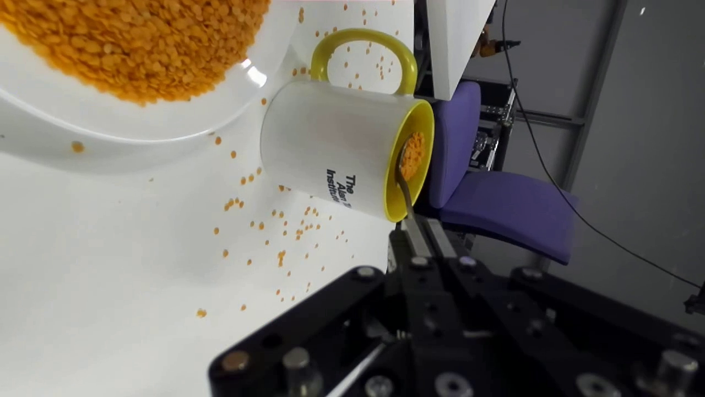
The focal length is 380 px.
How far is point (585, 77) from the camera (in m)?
2.549
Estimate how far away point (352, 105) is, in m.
0.232
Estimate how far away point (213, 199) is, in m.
0.231
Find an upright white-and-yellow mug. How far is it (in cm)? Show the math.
Pixel: (330, 140)
Edges: (327, 200), (383, 33)
Size in pixels = √((383 - 327)² + (200 - 33)²) = 176 px
Real size ≈ 11.1 cm
Depth = focal length × real size / size in pixels = 380 × 11.1 / 176 = 24.0 cm
